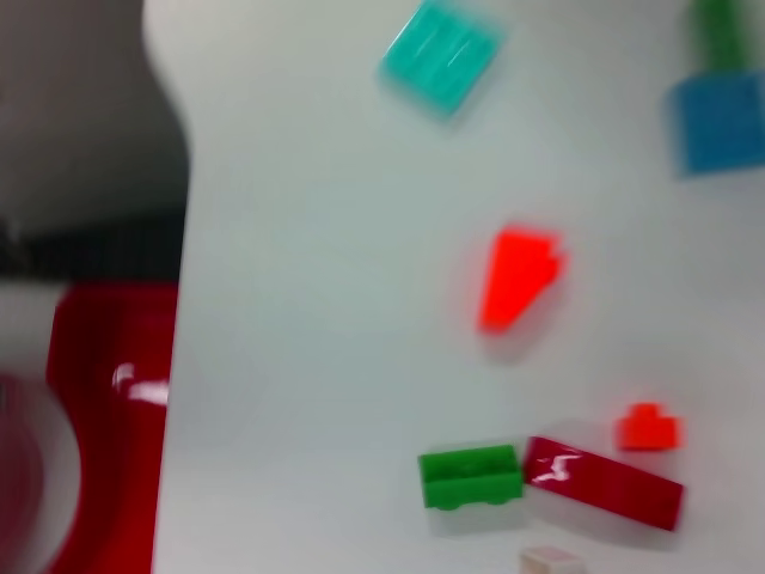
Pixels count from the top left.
Prompt: What's the physical length of the dark red block at (567, 471)? Give it in millimeters. Tell me briefly.
Response: Around 48 millimetres long.

Prompt: What does the dark red block at (567, 471) measure across? Give it in millimeters. Tell me briefly.
Response: Roughly 15 millimetres.

Prompt: Give your best guess for how wide the green block at (476, 475) is. Give it in millimeters. Tell me briefly.
Response: I'd say 16 millimetres.

Prompt: how far is it the blue block at (445, 48) to the dark red block at (567, 471)
Give it in millimeters. Tell me briefly.
Response: They're about 148 millimetres apart.

